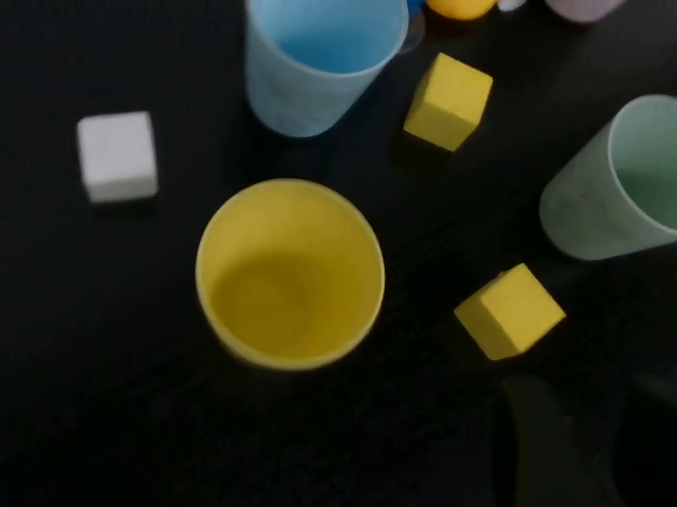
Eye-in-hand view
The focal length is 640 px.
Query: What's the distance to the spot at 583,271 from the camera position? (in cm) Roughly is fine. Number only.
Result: 43
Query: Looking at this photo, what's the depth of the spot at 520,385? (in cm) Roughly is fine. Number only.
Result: 11
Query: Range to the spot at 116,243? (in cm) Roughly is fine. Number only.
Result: 36
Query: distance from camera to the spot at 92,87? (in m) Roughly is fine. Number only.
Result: 0.39
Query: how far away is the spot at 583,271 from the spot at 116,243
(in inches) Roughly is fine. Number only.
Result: 12
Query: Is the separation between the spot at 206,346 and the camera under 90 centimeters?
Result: Yes.
